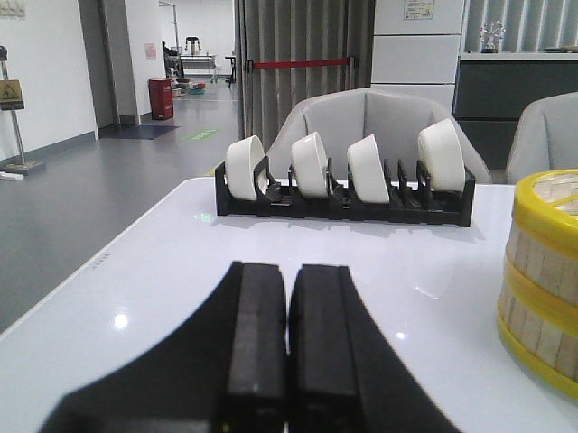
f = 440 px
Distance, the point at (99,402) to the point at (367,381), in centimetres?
4.3
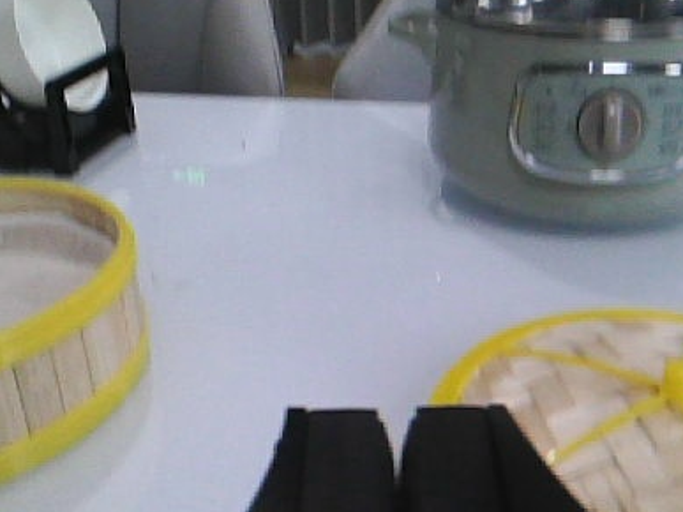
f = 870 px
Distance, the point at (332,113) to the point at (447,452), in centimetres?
77.9
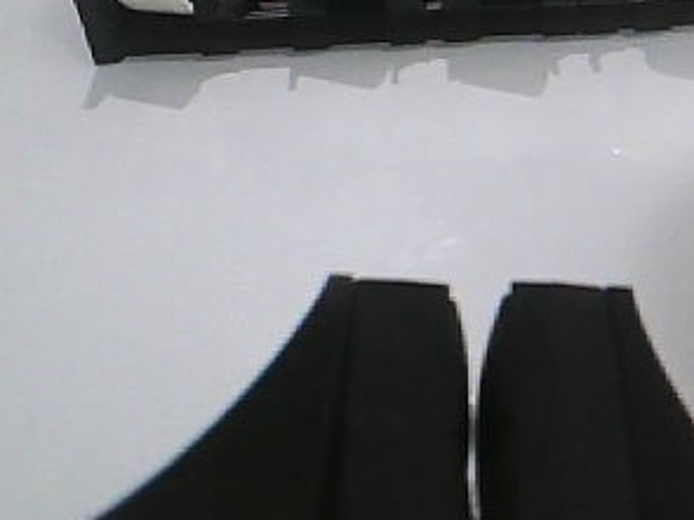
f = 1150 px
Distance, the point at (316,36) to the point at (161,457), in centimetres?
28.9
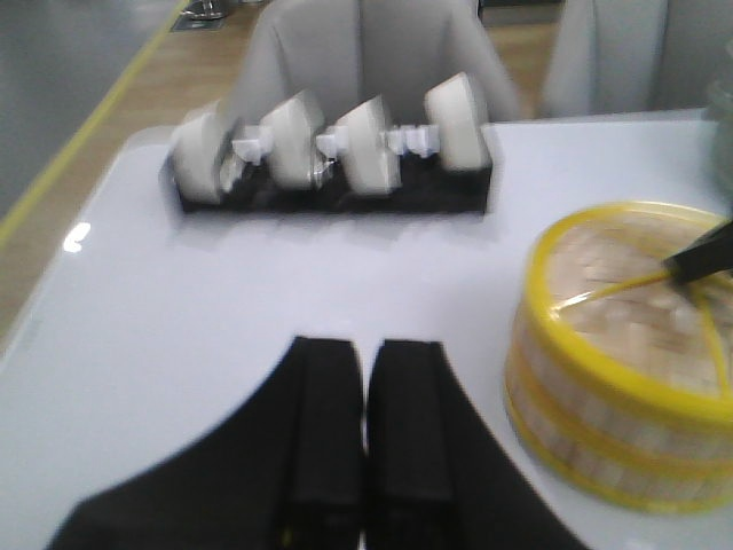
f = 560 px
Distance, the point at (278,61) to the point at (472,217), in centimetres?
44.3
